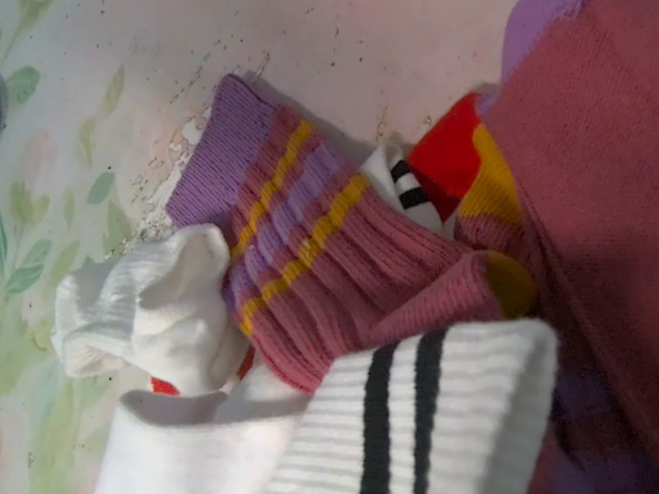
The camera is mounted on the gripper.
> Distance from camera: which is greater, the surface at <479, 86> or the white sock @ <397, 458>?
The surface at <479, 86>.
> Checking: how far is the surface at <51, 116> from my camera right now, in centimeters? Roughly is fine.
40 cm.
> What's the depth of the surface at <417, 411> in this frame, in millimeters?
110 mm.
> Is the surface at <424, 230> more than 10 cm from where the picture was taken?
Yes.
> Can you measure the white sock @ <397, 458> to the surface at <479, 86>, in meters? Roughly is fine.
0.14 m.
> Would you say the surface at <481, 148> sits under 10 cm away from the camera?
No.
